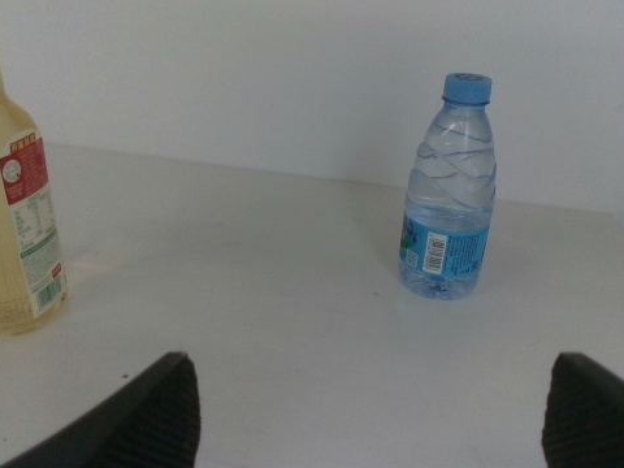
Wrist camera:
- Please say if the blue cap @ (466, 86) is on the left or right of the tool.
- Right.
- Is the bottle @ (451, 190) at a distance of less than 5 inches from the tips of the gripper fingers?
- No.
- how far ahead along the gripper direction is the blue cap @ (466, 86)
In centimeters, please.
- About 29.1 centimeters.
